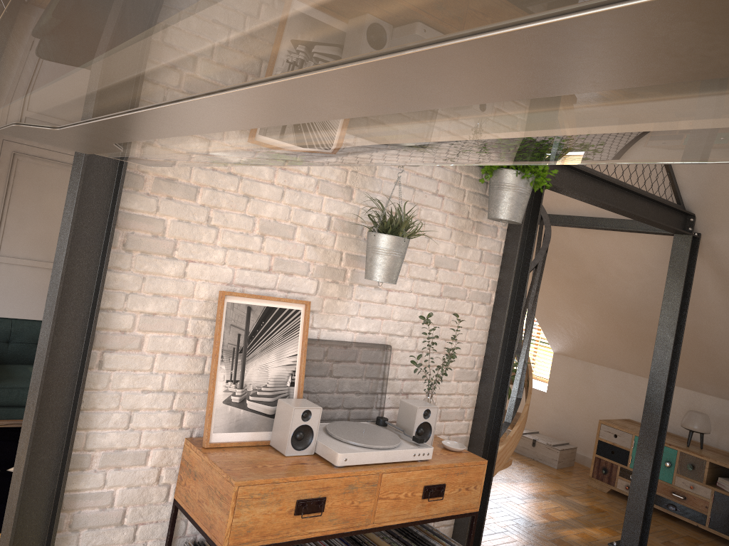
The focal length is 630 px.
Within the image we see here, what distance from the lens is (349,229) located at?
2.81m

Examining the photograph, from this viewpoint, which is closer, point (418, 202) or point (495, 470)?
point (418, 202)

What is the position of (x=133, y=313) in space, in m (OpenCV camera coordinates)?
(-0.83, 0.24, 2.26)

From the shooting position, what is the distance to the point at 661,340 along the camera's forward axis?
15.1ft

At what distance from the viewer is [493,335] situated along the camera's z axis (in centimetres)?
342

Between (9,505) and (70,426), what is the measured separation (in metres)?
0.31

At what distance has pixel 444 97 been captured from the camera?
0.24 m

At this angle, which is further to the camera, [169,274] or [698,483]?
[698,483]

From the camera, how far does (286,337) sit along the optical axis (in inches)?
102

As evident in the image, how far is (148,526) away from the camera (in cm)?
237

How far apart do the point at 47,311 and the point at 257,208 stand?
2.77 ft

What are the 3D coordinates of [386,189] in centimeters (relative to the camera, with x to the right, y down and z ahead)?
(10, -26, 292)

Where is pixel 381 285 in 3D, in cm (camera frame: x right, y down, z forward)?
(7, 17, 271)

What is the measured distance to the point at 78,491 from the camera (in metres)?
2.21

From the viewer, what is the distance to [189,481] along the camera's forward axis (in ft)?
7.59

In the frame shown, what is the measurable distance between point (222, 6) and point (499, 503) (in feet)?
18.0

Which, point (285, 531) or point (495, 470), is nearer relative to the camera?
point (285, 531)

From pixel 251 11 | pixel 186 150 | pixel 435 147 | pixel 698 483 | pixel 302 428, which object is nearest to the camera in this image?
pixel 251 11

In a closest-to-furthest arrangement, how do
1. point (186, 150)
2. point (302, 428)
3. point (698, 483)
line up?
point (186, 150) → point (302, 428) → point (698, 483)

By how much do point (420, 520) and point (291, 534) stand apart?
0.64m

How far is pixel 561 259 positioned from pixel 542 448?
206 centimetres

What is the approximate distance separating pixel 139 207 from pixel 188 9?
7.12 feet

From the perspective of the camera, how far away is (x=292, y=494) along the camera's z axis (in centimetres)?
220
